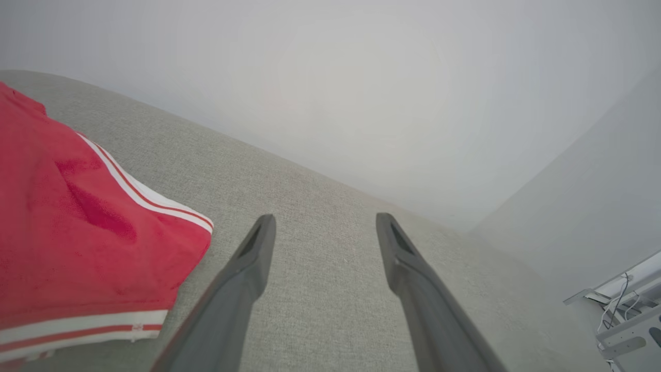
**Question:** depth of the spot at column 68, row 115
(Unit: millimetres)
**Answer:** 270

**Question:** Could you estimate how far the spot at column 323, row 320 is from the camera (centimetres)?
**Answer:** 21.8

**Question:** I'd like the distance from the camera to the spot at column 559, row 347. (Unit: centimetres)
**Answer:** 36.0

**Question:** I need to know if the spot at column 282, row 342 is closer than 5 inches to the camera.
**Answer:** no

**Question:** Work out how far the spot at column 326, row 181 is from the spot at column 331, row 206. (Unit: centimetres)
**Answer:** 6.3

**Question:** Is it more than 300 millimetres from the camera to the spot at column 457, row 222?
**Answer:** yes

